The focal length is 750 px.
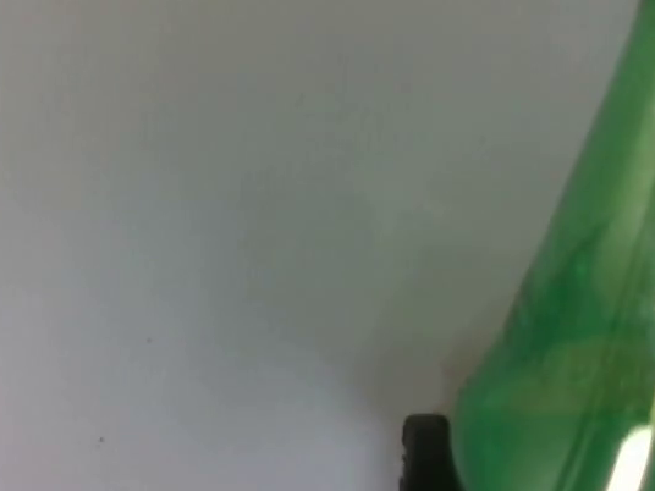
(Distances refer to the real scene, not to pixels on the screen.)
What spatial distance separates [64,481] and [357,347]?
6.2 centimetres

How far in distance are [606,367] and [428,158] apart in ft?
0.154

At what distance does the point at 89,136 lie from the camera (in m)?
0.123

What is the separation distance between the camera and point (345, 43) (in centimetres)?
11.9

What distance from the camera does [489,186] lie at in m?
0.126

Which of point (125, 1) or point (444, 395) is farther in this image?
point (444, 395)

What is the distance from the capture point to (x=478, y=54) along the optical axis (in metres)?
0.120

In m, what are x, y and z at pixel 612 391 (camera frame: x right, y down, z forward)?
(0.049, 0.025, 0.129)

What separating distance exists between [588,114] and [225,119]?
0.058 meters

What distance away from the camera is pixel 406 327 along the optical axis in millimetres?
134

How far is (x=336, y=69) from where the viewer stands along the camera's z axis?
120mm

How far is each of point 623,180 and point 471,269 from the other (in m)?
0.028

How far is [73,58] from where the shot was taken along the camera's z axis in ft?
0.391

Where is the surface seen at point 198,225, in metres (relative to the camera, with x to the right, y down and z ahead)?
(-0.022, -0.003, 0.128)

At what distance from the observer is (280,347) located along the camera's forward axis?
0.135m

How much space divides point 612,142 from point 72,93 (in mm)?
87

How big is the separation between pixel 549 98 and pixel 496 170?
0.045ft

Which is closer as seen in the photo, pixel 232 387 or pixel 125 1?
pixel 125 1

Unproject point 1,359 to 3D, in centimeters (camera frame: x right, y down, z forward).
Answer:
(-5.9, 2.1, 13.5)

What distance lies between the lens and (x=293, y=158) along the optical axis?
12.4 cm
